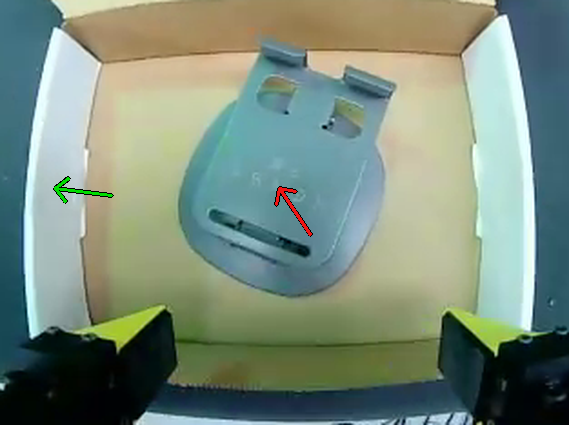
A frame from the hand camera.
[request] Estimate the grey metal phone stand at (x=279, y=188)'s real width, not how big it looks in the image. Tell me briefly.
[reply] Somewhere near 8.2 cm.
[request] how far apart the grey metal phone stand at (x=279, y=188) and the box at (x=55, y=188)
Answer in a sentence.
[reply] I get 10.0 cm.
